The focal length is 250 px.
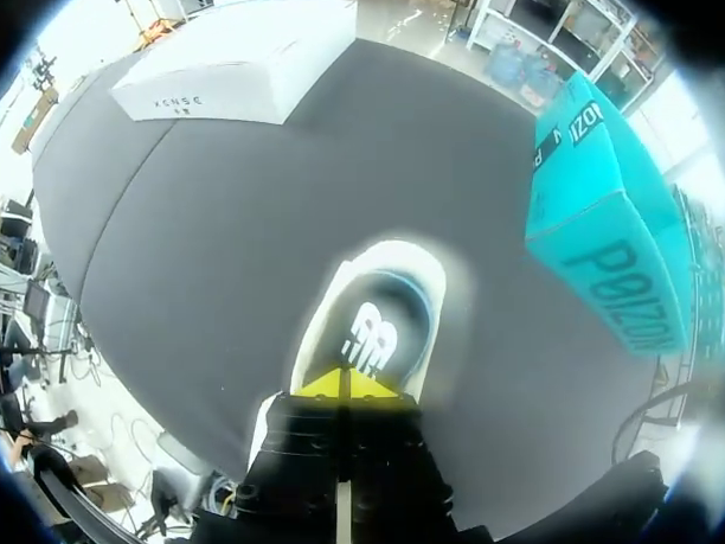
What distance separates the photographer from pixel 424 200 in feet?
0.843

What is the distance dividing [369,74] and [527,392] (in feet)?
1.609

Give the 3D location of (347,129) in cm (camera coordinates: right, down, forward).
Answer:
(-1.6, -17.4, 27.1)

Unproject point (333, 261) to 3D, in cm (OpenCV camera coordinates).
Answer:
(-2.8, -1.0, 23.7)

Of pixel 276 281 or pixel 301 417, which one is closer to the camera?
pixel 301 417

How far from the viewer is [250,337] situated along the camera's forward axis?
21.7 centimetres

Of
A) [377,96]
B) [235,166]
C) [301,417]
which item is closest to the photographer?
[301,417]

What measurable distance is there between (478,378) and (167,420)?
1.163ft

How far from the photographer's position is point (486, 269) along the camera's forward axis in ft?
0.808

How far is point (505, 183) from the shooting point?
0.273m

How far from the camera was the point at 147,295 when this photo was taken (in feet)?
0.704

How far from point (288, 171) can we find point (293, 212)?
0.054 metres

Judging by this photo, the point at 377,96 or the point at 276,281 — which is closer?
the point at 276,281

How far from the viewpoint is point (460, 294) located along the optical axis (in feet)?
0.783

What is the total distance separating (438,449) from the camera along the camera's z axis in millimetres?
205

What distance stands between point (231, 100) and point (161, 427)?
1.372ft

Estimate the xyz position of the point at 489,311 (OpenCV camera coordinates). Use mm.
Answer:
(135, 40, 237)

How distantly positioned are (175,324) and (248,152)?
218mm

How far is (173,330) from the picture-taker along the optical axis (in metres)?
0.210

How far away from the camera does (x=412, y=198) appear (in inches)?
10.09

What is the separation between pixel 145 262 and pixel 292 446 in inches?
11.84

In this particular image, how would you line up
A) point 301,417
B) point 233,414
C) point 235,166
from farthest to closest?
point 235,166 > point 233,414 > point 301,417

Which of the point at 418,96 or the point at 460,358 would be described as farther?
the point at 418,96
